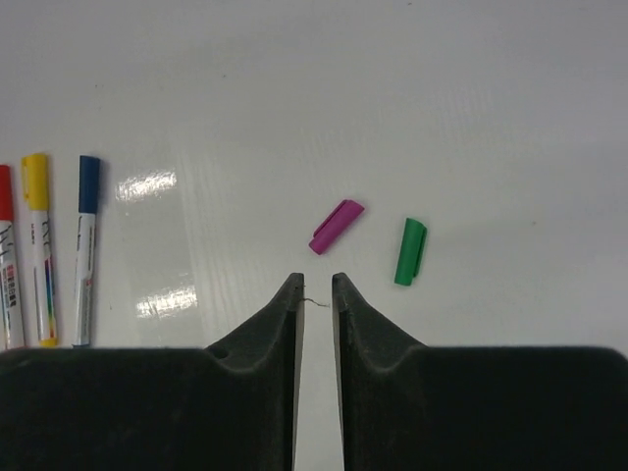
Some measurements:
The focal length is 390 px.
If the hand keeps moving straight where it points, how far until the fingertips are level with the magenta cap at pixel (x=336, y=226)? Give it in cm.
7.9
Compute the lateral displacement of the green cap at pixel (x=411, y=251) from the center of the fingertips. Give it in cm. Positive means right.
+5.7
How far ahead of the fingertips is the yellow cap at pixel (x=36, y=181), measured along the gripper's pointing direction? Give it in cm.
12.2
How far does the TCP still need to travel forward to reach the level of the green cap at pixel (x=411, y=251)? Give it in cm.
6.3
How far is the red cap at pixel (x=5, y=191) from the end effector fingertips? Give it in cm.
26.7
Is the magenta cap at pixel (x=336, y=226) on the gripper's line, within 4.5 centimeters?
no
Along the approach direction, how far is the blue cap at pixel (x=89, y=185) past the fingertips? Give it in cm.
11.6
